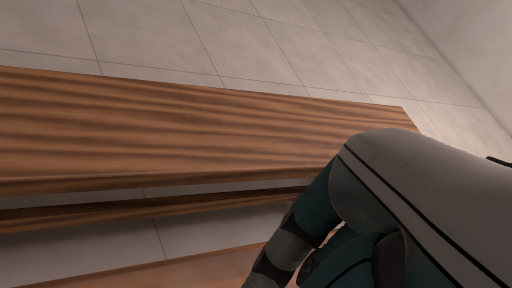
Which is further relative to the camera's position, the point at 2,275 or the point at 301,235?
the point at 2,275

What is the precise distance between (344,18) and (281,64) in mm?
1338

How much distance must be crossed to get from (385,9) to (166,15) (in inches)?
113.17

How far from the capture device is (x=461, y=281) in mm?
66

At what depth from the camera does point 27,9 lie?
182.8 cm

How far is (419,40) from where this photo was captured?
4488mm

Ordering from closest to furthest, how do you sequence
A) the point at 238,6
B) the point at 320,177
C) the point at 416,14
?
1. the point at 320,177
2. the point at 238,6
3. the point at 416,14

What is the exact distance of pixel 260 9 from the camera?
9.820 feet

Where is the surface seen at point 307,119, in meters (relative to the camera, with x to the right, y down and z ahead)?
(0.168, -0.080, 1.511)

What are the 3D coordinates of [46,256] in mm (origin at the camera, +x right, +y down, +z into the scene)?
(-564, 303, 1249)

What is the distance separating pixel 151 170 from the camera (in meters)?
1.020

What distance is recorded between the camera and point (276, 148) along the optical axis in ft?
4.325

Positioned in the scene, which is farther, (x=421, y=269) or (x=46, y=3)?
(x=46, y=3)

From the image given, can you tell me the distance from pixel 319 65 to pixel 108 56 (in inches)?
56.69

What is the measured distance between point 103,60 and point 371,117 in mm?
1088

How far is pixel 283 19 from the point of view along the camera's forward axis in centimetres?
308.6

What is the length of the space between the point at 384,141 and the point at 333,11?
149.20 inches

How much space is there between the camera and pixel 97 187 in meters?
0.967

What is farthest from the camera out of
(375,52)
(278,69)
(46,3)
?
(375,52)

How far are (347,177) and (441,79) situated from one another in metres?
4.305

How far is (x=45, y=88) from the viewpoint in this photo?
3.307 feet

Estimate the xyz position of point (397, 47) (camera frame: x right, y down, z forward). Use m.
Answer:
(1.216, -0.830, 3.991)
